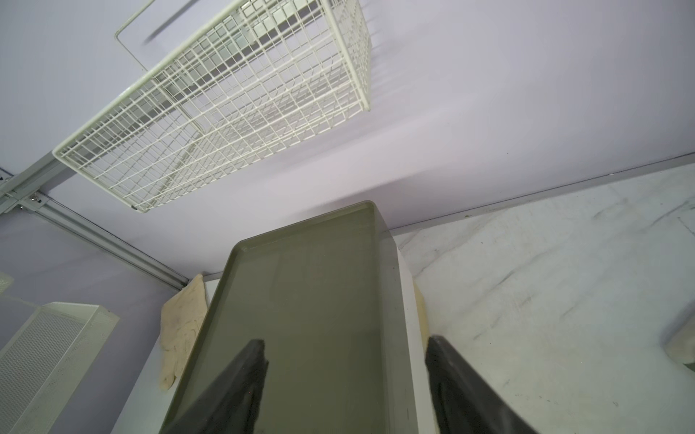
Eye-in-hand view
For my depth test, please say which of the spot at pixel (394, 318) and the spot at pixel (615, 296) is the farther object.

the spot at pixel (615, 296)

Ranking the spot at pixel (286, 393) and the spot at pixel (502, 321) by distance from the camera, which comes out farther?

the spot at pixel (502, 321)

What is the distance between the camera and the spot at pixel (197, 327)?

573 mm

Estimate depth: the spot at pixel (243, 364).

78 mm

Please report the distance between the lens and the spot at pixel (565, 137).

356 mm

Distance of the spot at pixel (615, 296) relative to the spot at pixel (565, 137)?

207 mm

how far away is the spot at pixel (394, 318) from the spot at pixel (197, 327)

558 mm

